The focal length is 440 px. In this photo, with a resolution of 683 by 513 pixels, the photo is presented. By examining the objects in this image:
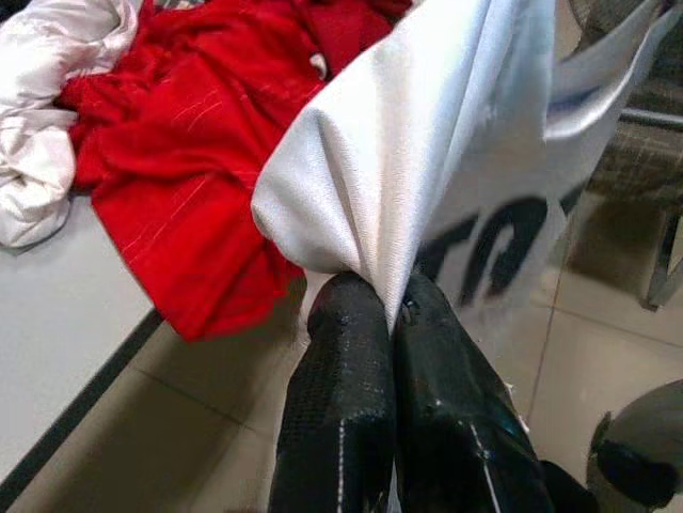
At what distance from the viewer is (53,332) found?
285 mm

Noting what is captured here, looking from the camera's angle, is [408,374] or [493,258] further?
[493,258]

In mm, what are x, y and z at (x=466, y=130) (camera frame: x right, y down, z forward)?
(27, -28, 96)

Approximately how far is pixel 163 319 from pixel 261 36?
278 mm

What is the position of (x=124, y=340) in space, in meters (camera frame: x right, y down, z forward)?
(-0.142, 0.054, 0.276)

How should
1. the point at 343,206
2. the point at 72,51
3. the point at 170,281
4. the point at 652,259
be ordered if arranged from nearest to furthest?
the point at 343,206 < the point at 170,281 < the point at 72,51 < the point at 652,259

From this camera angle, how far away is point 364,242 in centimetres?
8.3

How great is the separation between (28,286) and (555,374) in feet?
3.11

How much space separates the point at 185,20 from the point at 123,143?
159 millimetres

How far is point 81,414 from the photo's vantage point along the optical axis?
0.840ft

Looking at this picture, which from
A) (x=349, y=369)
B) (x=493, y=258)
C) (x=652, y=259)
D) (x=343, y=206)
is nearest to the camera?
(x=349, y=369)

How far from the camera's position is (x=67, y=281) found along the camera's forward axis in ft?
1.03

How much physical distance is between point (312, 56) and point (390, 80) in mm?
408

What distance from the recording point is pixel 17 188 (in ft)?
1.14

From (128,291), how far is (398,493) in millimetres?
288

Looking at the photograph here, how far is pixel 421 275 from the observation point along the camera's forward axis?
0.08 meters

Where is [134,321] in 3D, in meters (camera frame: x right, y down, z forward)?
(-0.139, 0.043, 0.285)

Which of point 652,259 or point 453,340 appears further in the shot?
point 652,259

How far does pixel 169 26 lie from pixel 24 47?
5.58 inches

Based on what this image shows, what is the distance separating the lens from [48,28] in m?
0.45

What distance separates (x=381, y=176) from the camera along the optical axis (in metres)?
0.09

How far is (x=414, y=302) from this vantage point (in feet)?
0.24

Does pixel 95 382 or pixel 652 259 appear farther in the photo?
pixel 652 259
